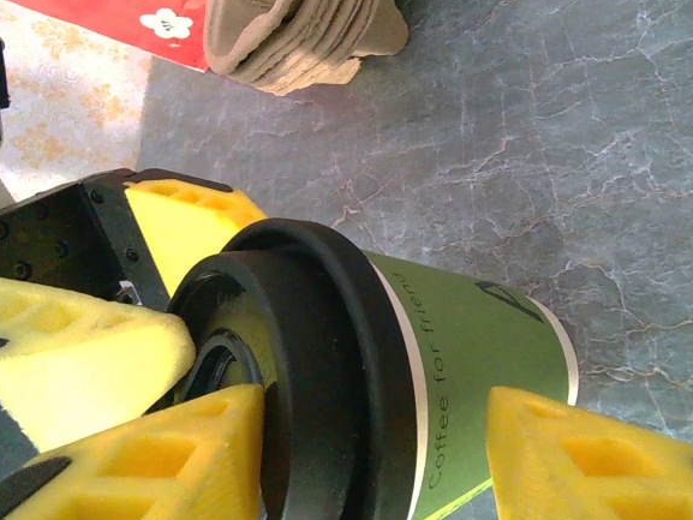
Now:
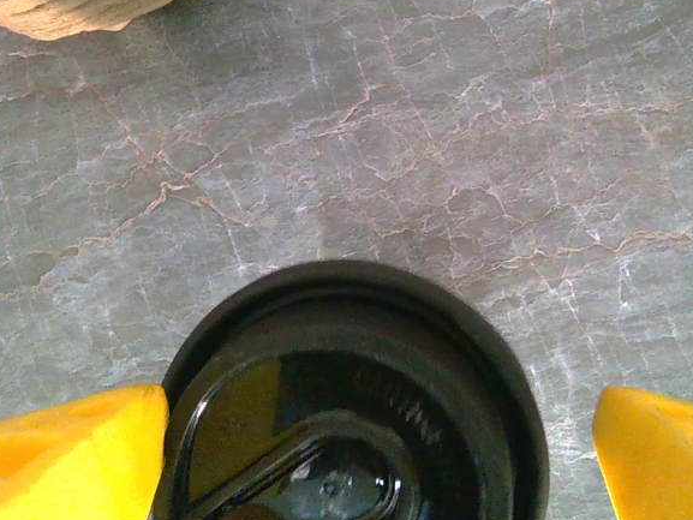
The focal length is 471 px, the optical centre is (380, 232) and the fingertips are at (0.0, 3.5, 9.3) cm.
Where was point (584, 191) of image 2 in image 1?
out of view
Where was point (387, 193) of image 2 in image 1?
[500, 251]
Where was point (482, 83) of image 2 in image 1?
[630, 139]
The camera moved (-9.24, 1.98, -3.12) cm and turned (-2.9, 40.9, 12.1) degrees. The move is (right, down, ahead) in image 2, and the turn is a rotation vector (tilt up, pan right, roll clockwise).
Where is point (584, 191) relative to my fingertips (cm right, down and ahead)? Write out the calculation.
Same point in image 1: out of view, so can't triangulate
Depth by eye: about 20.1 cm
Right of the camera = (x - centre x) * depth / focal length = (584 - 380) * 20.1 / 471 = 8.7 cm
Down from the camera = (y - centre y) * depth / focal length = (191 - 232) * 20.1 / 471 = -1.7 cm
Offset = (right, down, depth) - fingertips = (8.7, -1.7, 20.1) - (0.0, 3.5, 9.3) = (8.7, -5.2, 10.8) cm
Is that point where the fingertips would close? no
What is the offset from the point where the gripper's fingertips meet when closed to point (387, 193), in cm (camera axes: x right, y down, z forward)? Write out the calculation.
Same point in image 1: (500, 251)
Lens distortion: small
With the camera's turn undone = (500, 251) rotated by (2.9, -40.9, -12.1) degrees = (146, 238)
Disparity in x = 146 - 387 = -241 px
Pixels from centre = 146 - 380 = -234 px
Depth = (focal length * move right - pixels from centre * move ahead) / disparity = (471 * (-9.24) - (-234) * (-3.12)) / (-241) = (-4352.04 - 730.08) / (-241) = -5082.12 / (-241) = 21.1 cm
Right of the camera = (x - centre x) * depth / focal length = (387 - 380) * 21.1 / 471 = 0.3 cm
Down from the camera = (y - centre y) * depth / focal length = (193 - 232) * 21.1 / 471 = -1.7 cm
Offset = (right, down, depth) - fingertips = (0.3, -1.7, 21.1) - (0.0, 3.5, 9.3) = (0.3, -5.2, 11.8) cm
Is that point where the fingertips would close? no
